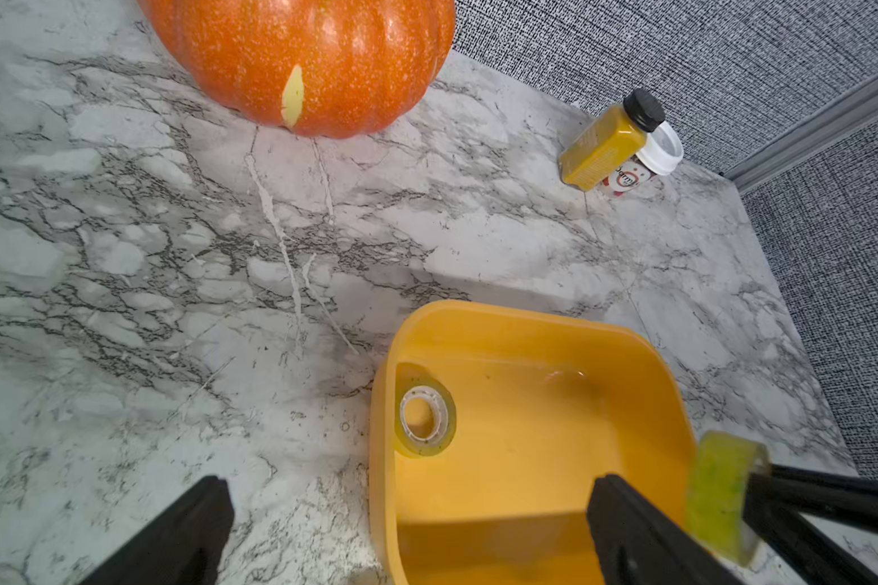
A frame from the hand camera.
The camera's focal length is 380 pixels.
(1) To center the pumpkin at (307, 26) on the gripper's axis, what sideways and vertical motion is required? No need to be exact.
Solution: Left: 5 cm; up: 11 cm
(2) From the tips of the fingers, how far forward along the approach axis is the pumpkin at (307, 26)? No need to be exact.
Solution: Around 19 cm
